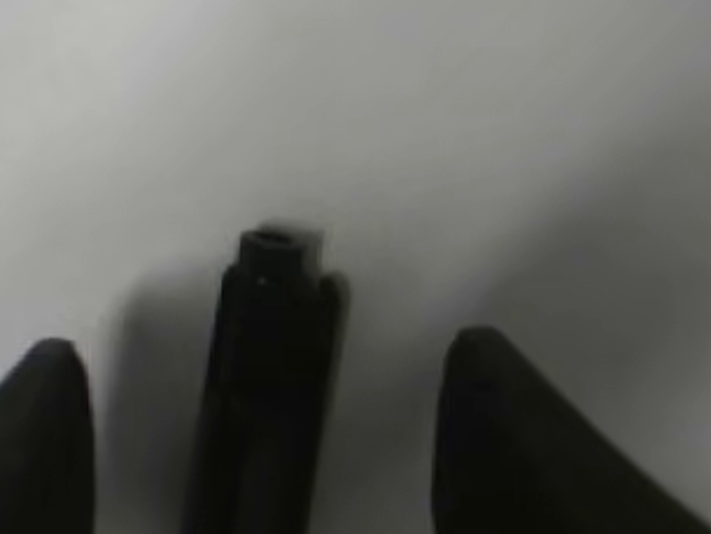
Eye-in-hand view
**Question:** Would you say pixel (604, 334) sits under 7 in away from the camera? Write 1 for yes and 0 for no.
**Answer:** 1

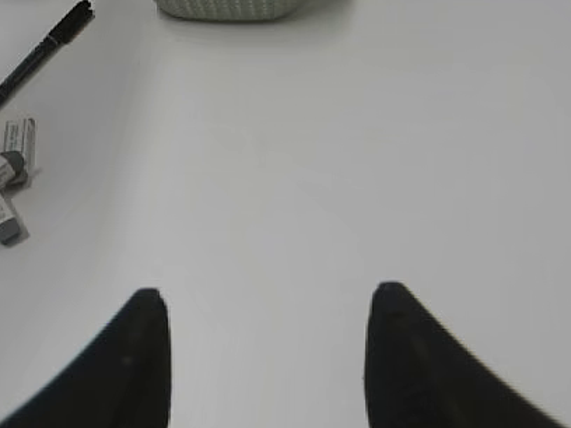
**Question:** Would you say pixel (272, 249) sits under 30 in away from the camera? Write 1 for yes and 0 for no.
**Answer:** 1

